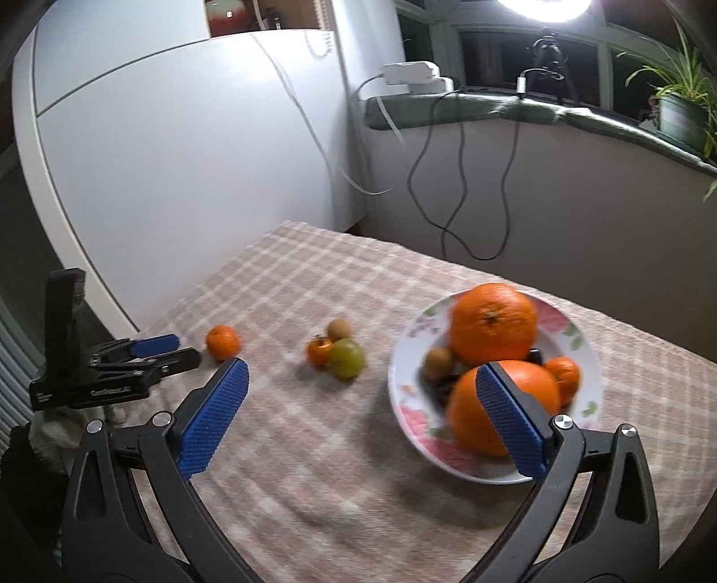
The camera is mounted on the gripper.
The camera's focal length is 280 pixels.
How far should the jaws open to grab the green grape at [347, 361]? Answer: about 3.1 cm
From the small orange tomato at [319, 347], how far is the green grape at [347, 361]? Answer: about 3.1 cm
Which is at less depth: the flowered plate at [419, 415] or the small orange tomato at [319, 347]? Answer: the flowered plate
